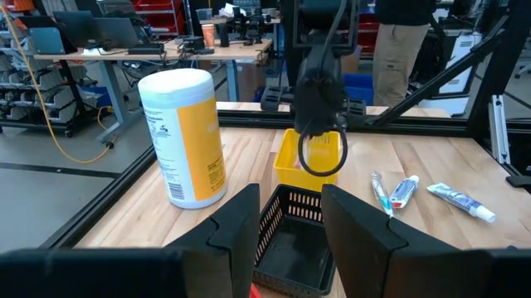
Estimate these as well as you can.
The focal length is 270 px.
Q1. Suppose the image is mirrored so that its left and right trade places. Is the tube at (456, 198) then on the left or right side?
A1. left

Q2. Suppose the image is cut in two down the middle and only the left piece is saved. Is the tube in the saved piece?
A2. no

